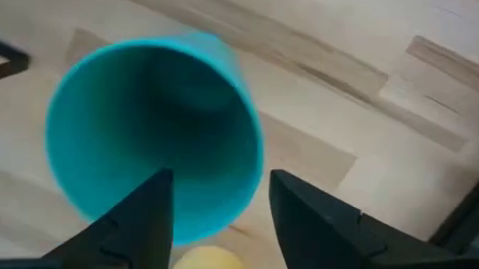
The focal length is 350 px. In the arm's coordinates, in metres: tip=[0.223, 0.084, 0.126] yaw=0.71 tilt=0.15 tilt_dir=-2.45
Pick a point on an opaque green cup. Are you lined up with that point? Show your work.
Opaque green cup: pixel (152, 110)
Where the gripper would land: (245, 82)
Error right in the image ≈ -0.054 m
Error up in the image ≈ -0.011 m
Image right, in the arm's axes = (cos(yaw), sin(yaw)) = (cos(0.71), sin(0.71)) = (0.758, 0.652)
Image up, in the arm's axes = (-sin(yaw), cos(yaw)) = (-0.652, 0.758)
Move = error right × image right + error up × image up = -0.054 × (0.758, 0.652) + (-0.011) × (-0.652, 0.758) = (-0.034, -0.044) m
Goal = tip + move = (0.223, 0.084) + (-0.034, -0.044) = (0.189, 0.040) m
Distance to move = √((-0.034)² + (-0.044)²) = 0.056 m
Lined up (within 0.02 m)? 0.056 ≥ 0.02, so no
